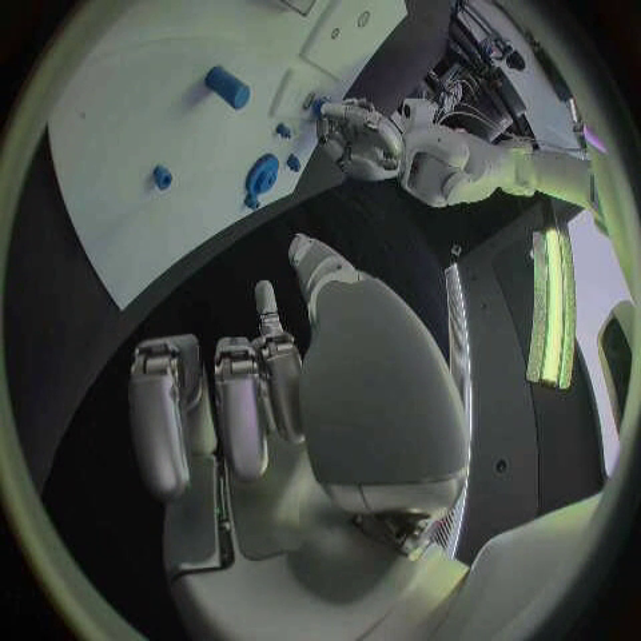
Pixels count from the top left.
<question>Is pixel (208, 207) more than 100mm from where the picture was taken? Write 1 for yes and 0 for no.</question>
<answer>1</answer>
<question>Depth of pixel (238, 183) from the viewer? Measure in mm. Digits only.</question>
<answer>215</answer>
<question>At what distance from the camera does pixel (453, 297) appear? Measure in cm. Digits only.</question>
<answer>183.2</answer>
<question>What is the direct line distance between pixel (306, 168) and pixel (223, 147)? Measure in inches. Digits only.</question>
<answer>10.5</answer>
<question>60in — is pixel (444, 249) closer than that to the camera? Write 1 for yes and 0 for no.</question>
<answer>0</answer>
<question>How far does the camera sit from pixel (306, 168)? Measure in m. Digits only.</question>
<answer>0.361</answer>
